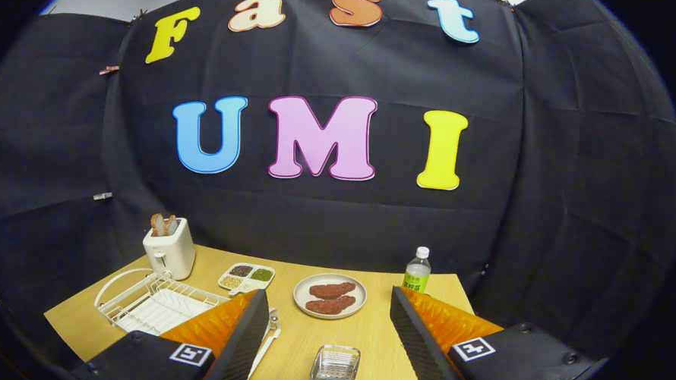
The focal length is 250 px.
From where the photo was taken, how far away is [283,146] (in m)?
0.812

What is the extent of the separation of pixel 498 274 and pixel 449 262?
0.248m

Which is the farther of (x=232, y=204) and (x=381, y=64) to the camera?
(x=232, y=204)

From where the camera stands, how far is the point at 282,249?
90.4 centimetres

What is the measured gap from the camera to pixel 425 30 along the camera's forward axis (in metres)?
0.686

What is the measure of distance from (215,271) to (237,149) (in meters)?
0.489

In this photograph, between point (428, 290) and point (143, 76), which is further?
point (143, 76)

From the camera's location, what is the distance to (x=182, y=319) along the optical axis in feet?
1.484

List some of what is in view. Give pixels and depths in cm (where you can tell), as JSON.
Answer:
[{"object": "small clear basket", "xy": [334, 370]}, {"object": "white wire rack", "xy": [143, 290]}, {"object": "bottle", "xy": [418, 270], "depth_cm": 53.7}, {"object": "toaster", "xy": [170, 247], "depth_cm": 59.0}, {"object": "thin white strip", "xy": [257, 358]}, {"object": "sectioned tray", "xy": [246, 277], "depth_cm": 68.8}]

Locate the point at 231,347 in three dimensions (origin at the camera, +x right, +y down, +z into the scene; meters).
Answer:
(-0.043, 0.073, 0.074)

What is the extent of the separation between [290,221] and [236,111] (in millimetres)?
497

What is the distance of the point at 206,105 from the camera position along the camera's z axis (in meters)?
0.786

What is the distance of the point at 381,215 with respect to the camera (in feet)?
2.796

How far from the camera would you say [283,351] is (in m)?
0.417

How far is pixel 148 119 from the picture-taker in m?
0.806

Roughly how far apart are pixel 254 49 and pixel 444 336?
989 millimetres

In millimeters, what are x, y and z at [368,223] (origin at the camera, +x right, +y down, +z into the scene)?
(105, 134, 860)

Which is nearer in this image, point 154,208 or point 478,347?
point 478,347
